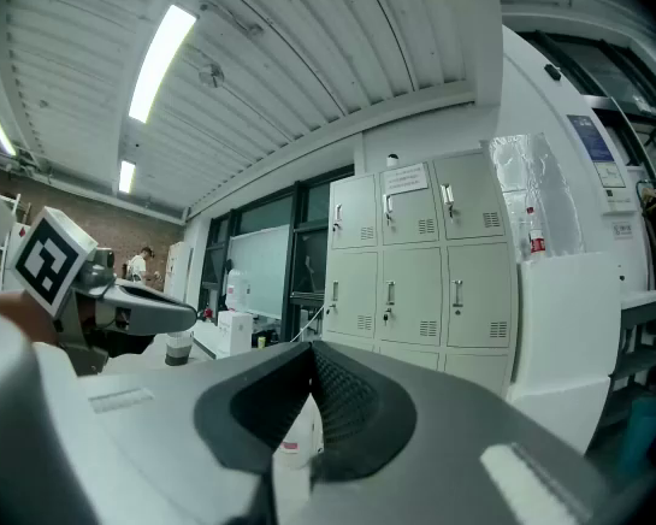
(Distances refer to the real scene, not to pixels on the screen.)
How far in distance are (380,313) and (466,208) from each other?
60.6 centimetres

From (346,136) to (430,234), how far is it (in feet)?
4.794

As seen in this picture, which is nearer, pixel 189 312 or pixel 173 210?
pixel 189 312

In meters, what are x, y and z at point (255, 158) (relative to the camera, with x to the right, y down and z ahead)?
(-0.993, -1.454, 2.184)

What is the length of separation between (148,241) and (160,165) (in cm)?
226.0

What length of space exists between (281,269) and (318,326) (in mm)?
860

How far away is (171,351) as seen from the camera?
5.747ft

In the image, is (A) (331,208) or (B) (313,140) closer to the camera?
(A) (331,208)

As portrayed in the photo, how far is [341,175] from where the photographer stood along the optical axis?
2.021 metres

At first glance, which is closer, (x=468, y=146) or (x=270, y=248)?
(x=468, y=146)

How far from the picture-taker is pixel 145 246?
3.076 m

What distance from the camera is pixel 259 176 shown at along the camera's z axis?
2236 mm

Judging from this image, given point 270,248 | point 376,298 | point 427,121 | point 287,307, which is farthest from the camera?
point 270,248

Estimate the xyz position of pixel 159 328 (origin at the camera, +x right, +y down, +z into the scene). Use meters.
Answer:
(-0.170, 0.070, 0.137)

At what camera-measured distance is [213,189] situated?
2944 millimetres

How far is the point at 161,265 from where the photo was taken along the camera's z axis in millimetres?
3435

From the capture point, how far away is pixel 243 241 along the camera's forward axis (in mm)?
2871

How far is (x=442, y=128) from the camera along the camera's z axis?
1.132m

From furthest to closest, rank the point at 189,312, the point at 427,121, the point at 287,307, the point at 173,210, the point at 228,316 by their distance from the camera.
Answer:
the point at 173,210
the point at 287,307
the point at 228,316
the point at 427,121
the point at 189,312

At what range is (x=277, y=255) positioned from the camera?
92.68 inches

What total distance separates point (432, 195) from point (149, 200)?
4.930m

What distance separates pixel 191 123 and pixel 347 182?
1.999 m

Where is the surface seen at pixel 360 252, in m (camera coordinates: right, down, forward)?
(0.167, -0.052, 0.925)
